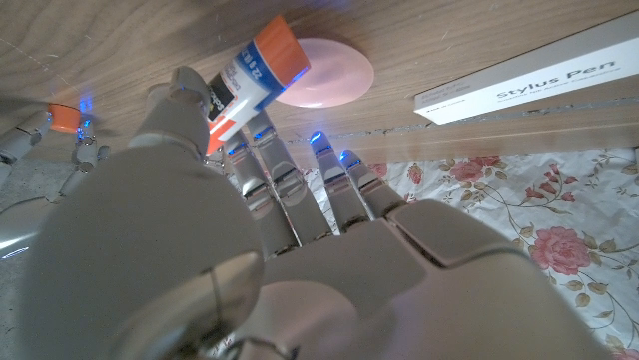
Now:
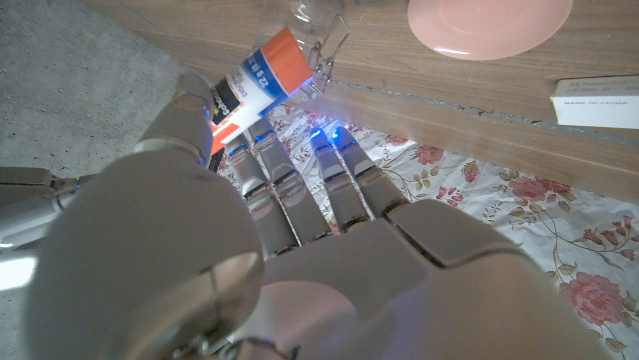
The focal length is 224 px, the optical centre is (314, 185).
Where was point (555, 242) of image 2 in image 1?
[507, 210]
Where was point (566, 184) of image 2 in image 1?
[495, 155]
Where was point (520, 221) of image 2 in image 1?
[472, 202]
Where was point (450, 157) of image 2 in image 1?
[394, 167]
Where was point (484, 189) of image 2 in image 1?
[432, 185]
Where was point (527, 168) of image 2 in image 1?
[459, 154]
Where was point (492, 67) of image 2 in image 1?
[363, 102]
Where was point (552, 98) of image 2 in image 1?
[416, 111]
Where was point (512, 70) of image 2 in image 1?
[378, 99]
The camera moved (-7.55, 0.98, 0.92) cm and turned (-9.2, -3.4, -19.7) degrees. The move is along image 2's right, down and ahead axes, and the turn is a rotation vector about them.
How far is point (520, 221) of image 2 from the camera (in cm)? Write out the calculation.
Match in image 1: (472, 202)
Lens distortion: small
Corrected for the turn = (472, 202) rotated by (9.2, 3.4, 19.7) degrees = (480, 223)
Disparity in x = 480 − 520 = -40 px
Pixels from centre = 480 − 314 = 166 px
Depth = (focal length × move right − pixels from centre × move ahead) / disparity = (224 × (-7.55) − 166 × 0.92) / (-40) = (-1691.2 − 152.72) / (-40) = -1843.92 / (-40) = 46.1 cm
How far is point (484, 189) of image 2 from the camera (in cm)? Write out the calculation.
Match in image 1: (432, 185)
Lens distortion: small
Corrected for the turn = (432, 185) rotated by (9.2, 3.4, 19.7) degrees = (448, 193)
Disparity in x = 448 − 484 = -36 px
Pixels from centre = 448 − 314 = 134 px
Depth = (focal length × move right − pixels from centre × move ahead) / disparity = (224 × (-7.55) − 134 × 0.92) / (-36) = (-1691.2 − 123.28) / (-36) = -1814.48 / (-36) = 50.4 cm
